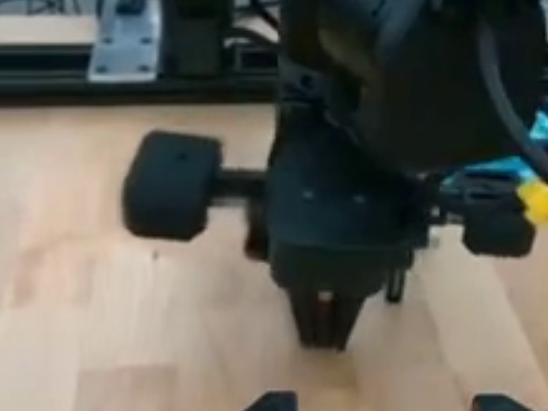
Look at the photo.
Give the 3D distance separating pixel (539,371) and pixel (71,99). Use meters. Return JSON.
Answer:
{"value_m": 0.404}
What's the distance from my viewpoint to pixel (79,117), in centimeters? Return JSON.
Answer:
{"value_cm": 62.7}
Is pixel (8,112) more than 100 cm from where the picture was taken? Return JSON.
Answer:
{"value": false}
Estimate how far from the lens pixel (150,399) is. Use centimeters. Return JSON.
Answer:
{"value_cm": 39.2}
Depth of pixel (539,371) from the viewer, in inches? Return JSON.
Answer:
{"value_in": 16.1}
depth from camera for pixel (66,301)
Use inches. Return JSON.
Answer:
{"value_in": 17.8}
